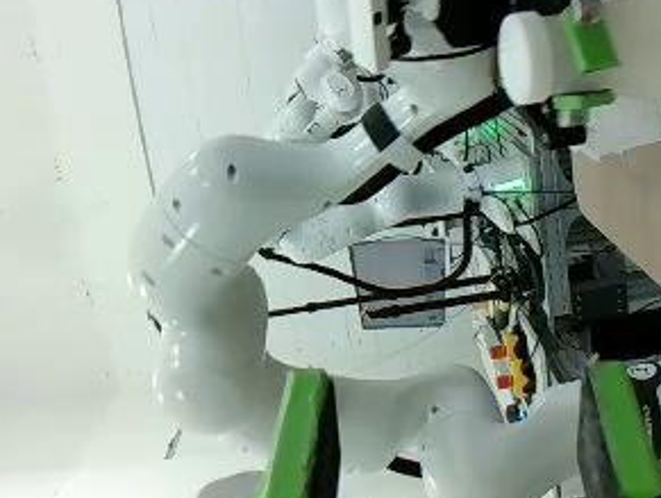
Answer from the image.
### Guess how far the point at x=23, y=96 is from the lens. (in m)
~4.404m.

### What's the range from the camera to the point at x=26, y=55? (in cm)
~433.0cm.

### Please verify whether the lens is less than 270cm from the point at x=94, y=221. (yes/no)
No.

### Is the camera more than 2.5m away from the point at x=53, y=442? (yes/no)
Yes.

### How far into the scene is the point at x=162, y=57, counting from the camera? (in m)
~4.366m.

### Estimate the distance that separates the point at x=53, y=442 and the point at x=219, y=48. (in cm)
~245.0cm.

